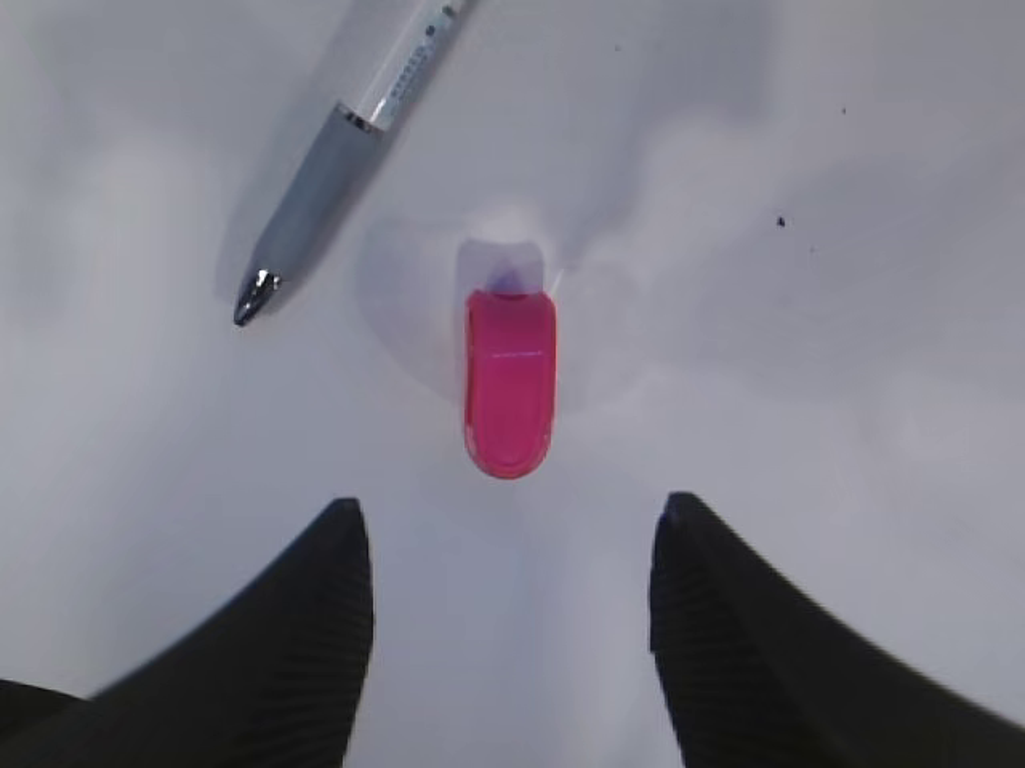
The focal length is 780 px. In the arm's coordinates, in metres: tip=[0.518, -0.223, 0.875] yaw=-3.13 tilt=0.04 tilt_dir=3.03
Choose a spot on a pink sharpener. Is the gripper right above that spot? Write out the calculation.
Pink sharpener: pixel (508, 380)
Spot straight below the gripper: (494, 377)
Offset right in the picture ≈ 0.003 m
Offset up in the picture ≈ -0.001 m
Picture right, in the arm's axes = (cos(yaw), sin(yaw)) = (cos(-3.13), sin(-3.13)) = (-1.000, -0.012)
Picture up, in the arm's axes = (-sin(yaw), cos(yaw)) = (0.012, -1.000)
Move = offset right * picture right + offset up * picture up = 0.003 * (-1.000, -0.012) + (-0.001) * (0.012, -1.000) = (-0.003, 0.001) m
Target = tip + move = (0.518, -0.223) + (-0.003, 0.001) = (0.515, -0.222) m
Length of the move = sqrt((-0.003)^2 + 0.001^2) = 0.003 m
Lined up (within 0.02 m)? 0.003 < 0.02, so yes
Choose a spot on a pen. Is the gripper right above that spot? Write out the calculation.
Pen: pixel (321, 192)
Spot straight below the gripper: (494, 377)
Offset right in the picture ≈ -0.037 m
Offset up in the picture ≈ 0.033 m
Picture right, in the arm's axes = (cos(yaw), sin(yaw)) = (cos(-3.13), sin(-3.13)) = (-1.000, -0.012)
Picture up, in the arm's axes = (-sin(yaw), cos(yaw)) = (0.012, -1.000)
Move = offset right * picture right + offset up * picture up = -0.037 * (-1.000, -0.012) + 0.033 * (0.012, -1.000) = (0.037, -0.033) m
Target = tip + move = (0.518, -0.223) + (0.037, -0.033) = (0.555, -0.256) m
Length of the move = sqrt(0.037^2 + (-0.033)^2) = 0.050 m
Lined up (within 0.02 m)? 0.050 >= 0.02, so no
